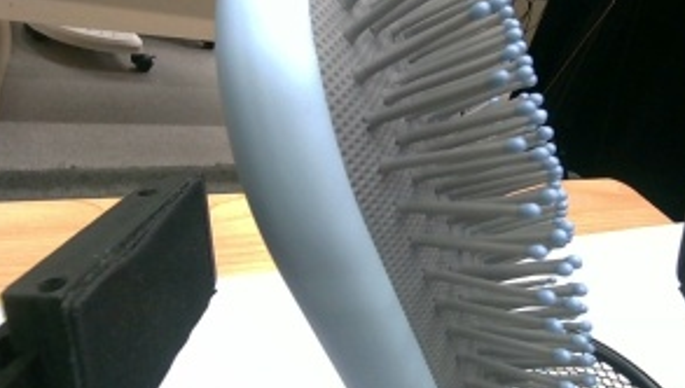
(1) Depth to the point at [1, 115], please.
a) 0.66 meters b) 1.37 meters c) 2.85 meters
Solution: b) 1.37 meters
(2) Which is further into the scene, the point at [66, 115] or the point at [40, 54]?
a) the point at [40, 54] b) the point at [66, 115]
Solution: a) the point at [40, 54]
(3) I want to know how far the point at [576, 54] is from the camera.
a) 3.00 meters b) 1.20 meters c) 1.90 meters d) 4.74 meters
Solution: b) 1.20 meters
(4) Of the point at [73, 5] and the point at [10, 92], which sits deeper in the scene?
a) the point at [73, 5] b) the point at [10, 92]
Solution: b) the point at [10, 92]
